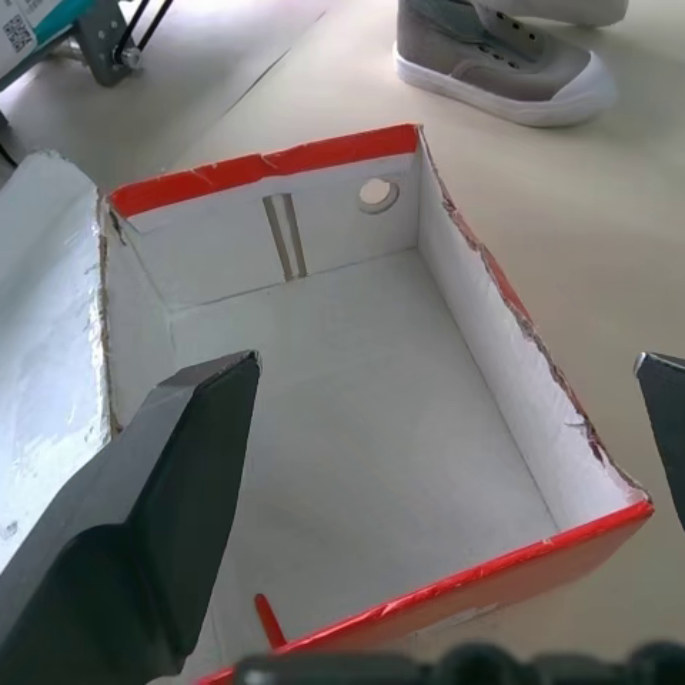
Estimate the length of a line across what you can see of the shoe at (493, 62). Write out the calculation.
Physical size: about 15.6 cm
Edges: (398, 27), (610, 105)
Size in pixels = sqrt((610 - 398)^2 + (105 - 27)^2) = 226 px
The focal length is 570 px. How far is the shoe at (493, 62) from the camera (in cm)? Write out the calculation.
Distance from the camera = focal length * physical size / size in pixels = 570 * 15.6 / 226 = 39.3 cm
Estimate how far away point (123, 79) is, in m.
0.41
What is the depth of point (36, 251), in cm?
22.4
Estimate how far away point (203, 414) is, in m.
0.08
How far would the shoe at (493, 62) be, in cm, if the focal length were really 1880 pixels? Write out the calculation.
Distance from the camera = focal length * physical size / size in pixels = 1880 * 15.6 / 226 = 129.8 cm
